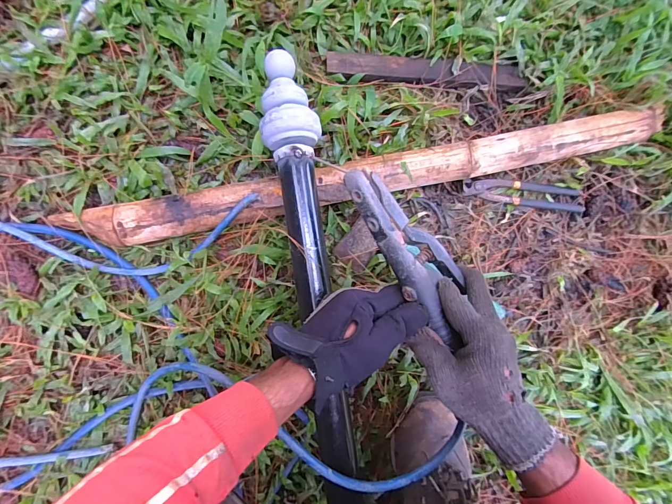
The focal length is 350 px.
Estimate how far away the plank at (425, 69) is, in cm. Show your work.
Edges: (325, 64), (524, 79)
Real span across the line of sight ≈ 30.8 cm
Apparent span = √((524 − 325)² + (79 − 64)²) = 200 px
Depth = focal length × real span ÷ apparent span = 350 × 30.8 ÷ 200 = 53.9 cm
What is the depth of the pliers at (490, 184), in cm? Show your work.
Edges: (463, 190), (584, 207)
Real span across the line of sight ≈ 20.1 cm
Apparent span = √((584 − 463)² + (207 − 190)²) = 122 px
Depth = focal length × real span ÷ apparent span = 350 × 20.1 ÷ 122 = 57.7 cm
